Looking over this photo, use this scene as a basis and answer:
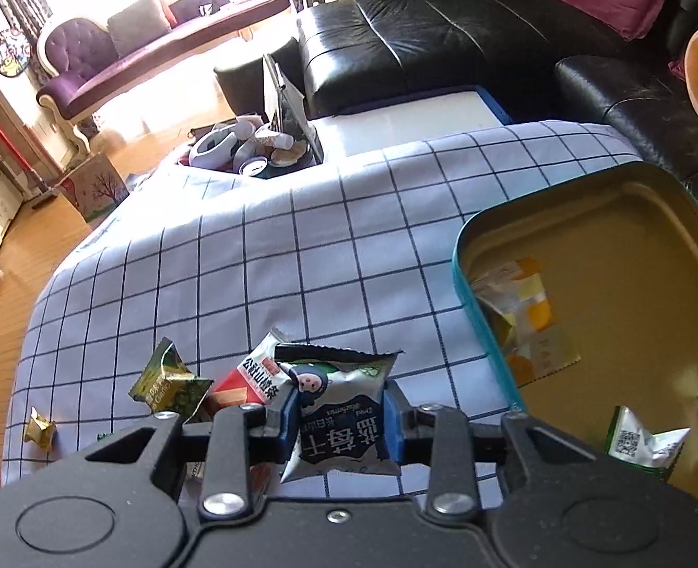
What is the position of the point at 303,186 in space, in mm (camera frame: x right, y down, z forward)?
(-37, -81, 315)

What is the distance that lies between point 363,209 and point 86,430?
28.8 centimetres

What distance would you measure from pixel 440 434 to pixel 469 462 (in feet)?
0.04

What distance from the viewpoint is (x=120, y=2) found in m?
1.75

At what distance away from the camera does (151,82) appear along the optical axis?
2.18 meters

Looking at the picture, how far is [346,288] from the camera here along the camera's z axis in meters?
0.27

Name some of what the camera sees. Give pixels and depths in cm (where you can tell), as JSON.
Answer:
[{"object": "teal tin", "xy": [462, 270]}, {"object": "white-and-dark blueberry packet", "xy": [337, 418], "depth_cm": 12.8}]

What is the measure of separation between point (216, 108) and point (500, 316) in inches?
87.88

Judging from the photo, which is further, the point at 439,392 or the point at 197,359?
the point at 197,359

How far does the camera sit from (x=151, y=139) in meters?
2.04

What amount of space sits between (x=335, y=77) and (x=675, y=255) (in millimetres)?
975

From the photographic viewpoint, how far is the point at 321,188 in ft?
1.02

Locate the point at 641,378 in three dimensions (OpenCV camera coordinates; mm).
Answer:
(187, 58, 193)

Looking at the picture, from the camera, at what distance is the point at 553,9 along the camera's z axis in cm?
105.8

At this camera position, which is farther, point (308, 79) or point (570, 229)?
point (308, 79)

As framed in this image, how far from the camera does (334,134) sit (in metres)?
0.92

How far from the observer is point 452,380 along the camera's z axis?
222 mm

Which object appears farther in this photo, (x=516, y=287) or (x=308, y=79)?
(x=308, y=79)
